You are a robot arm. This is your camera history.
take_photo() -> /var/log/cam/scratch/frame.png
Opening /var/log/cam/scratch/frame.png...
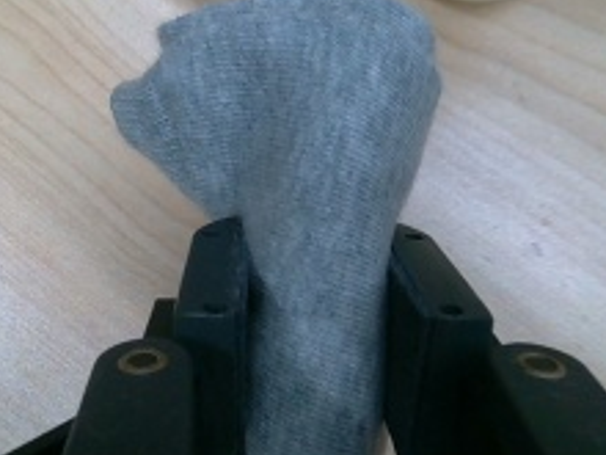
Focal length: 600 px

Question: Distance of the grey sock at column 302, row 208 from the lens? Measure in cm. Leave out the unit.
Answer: 8.2

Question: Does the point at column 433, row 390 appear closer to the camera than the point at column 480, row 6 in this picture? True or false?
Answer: True.

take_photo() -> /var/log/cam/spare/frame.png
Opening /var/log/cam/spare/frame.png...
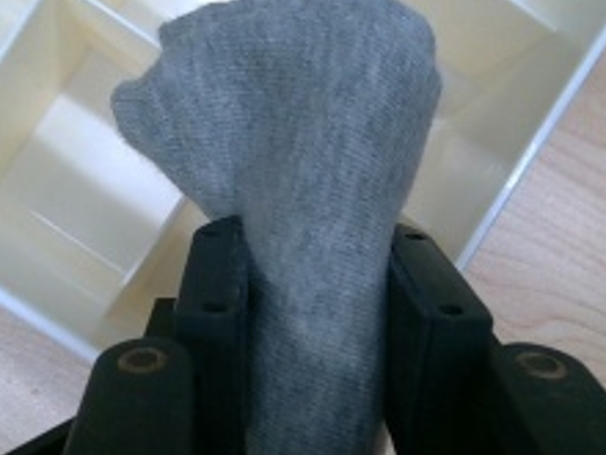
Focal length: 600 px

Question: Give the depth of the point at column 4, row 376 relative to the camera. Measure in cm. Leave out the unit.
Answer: 18.4

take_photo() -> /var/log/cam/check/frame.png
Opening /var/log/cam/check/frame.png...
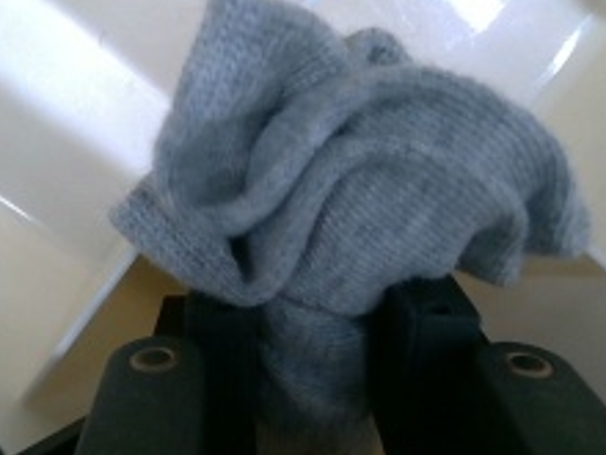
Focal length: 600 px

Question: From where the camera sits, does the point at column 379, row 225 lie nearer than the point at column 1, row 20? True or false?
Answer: True.

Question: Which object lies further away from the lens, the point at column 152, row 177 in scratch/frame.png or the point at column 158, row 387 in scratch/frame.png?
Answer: point at column 152, row 177 in scratch/frame.png

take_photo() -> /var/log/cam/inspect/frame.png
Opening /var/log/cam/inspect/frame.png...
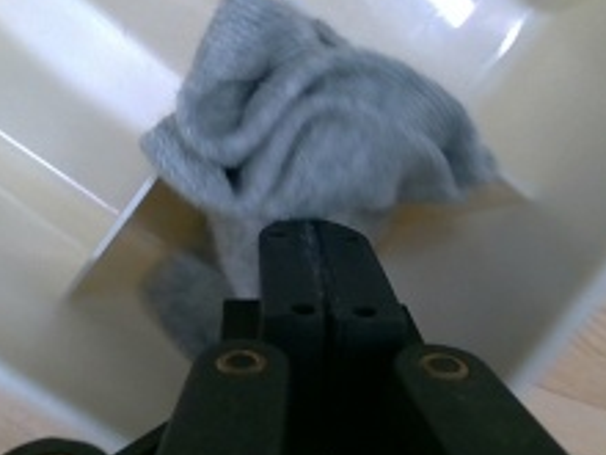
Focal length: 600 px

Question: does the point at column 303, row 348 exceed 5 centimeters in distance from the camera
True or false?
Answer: True.

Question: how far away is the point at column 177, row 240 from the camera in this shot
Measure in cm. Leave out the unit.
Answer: 14.6

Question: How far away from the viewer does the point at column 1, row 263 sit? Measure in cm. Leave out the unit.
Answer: 9.9

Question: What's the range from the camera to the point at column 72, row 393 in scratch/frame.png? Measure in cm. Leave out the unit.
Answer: 14.7

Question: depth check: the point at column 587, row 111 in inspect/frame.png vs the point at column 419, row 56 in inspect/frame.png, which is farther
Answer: point at column 419, row 56 in inspect/frame.png

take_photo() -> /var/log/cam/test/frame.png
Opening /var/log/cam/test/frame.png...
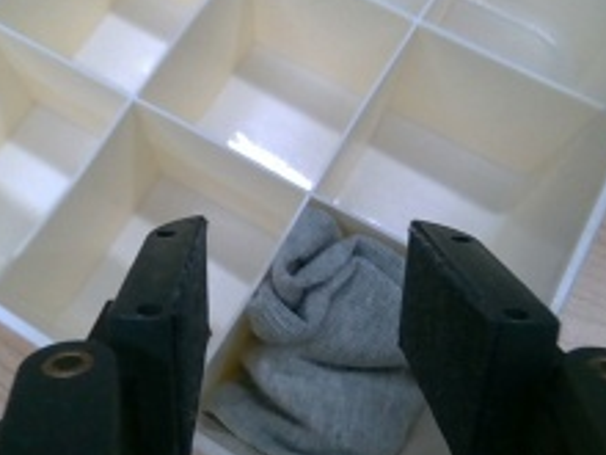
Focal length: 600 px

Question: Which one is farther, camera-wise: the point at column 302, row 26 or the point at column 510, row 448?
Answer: point at column 302, row 26

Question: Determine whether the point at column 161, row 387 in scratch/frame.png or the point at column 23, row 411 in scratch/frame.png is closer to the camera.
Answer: point at column 161, row 387 in scratch/frame.png

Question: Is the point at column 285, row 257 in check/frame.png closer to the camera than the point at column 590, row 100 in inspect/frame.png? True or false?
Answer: True.

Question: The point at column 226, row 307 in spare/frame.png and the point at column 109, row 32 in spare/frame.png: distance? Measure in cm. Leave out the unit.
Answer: 11.4

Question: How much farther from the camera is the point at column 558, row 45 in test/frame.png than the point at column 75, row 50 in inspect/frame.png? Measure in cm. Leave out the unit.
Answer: 9.4

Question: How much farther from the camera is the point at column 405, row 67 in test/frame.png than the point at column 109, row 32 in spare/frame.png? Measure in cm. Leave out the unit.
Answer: 3.6

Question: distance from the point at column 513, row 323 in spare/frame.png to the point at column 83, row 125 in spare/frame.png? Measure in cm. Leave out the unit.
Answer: 15.8

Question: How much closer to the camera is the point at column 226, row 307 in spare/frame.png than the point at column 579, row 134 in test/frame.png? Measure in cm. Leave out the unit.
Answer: 10.4

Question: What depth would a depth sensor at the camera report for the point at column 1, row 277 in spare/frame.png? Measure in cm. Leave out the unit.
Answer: 12.0

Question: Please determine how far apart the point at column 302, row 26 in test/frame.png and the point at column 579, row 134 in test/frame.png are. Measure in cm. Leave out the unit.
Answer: 9.4

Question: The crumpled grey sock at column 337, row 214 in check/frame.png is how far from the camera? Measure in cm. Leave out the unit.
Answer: 7.6

